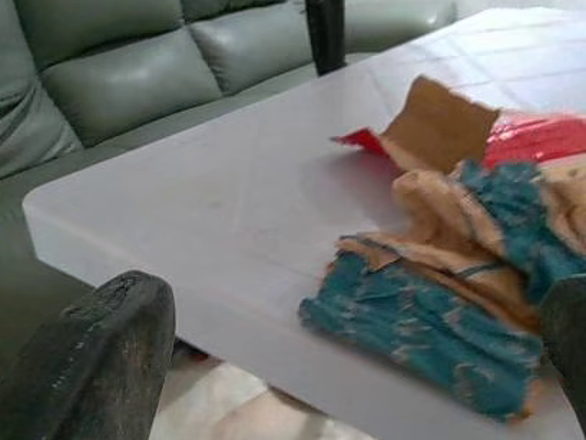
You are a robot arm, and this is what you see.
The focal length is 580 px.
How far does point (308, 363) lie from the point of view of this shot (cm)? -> 22.6
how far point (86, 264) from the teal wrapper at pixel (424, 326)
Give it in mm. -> 210
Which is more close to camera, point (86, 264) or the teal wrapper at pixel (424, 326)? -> teal wrapper at pixel (424, 326)
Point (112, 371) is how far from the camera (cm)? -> 7.1
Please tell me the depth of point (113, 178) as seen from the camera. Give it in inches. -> 15.4
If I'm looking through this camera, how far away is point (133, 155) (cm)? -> 42.8
